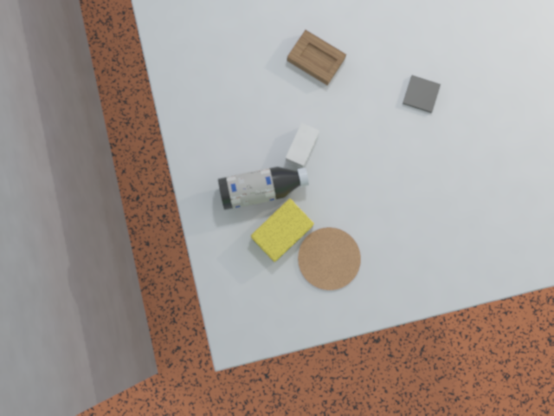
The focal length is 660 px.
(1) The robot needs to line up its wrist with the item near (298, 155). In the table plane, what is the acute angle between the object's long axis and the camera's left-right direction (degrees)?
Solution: 66°
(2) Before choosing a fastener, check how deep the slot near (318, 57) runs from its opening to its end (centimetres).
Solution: 0.5 cm
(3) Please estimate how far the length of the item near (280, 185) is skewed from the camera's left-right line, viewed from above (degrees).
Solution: 12°
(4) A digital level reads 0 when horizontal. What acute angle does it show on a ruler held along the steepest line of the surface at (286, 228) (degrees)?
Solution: 0°
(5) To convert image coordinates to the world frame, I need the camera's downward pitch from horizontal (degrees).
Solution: 81°
